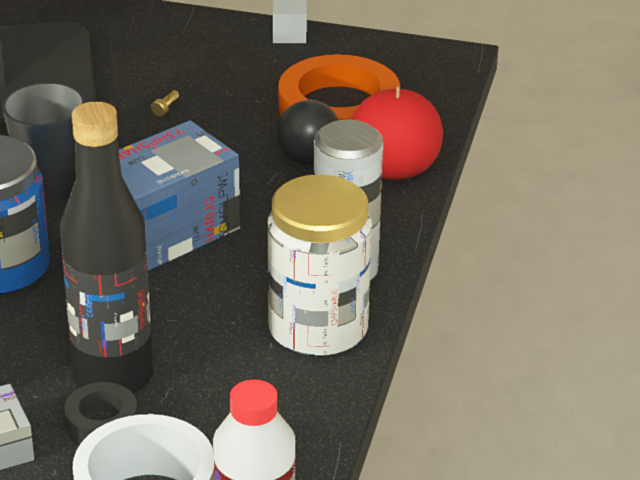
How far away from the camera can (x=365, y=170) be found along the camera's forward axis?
1.377m

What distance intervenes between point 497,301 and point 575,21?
910mm

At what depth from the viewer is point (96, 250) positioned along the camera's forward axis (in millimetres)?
1257

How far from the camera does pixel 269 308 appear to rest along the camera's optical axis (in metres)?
1.384

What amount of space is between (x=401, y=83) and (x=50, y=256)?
408 millimetres

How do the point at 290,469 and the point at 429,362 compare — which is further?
the point at 429,362

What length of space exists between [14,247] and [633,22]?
90.37 inches

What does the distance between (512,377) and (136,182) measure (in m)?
1.305

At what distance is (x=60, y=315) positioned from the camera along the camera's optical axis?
141.7 centimetres

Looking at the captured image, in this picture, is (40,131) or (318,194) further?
(40,131)

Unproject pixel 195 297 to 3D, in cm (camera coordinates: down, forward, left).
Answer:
(4.6, 143.7, 9.9)

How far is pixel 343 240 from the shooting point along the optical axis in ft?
4.330

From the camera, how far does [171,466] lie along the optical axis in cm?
126.5

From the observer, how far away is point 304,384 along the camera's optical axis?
1354mm

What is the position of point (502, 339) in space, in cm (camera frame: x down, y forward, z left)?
(15.0, 271.2, -27.5)

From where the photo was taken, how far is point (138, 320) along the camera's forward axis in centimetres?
130.9

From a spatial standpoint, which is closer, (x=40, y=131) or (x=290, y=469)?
(x=290, y=469)

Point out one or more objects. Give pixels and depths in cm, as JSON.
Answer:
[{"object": "bolt", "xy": [163, 104], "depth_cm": 164.5}]
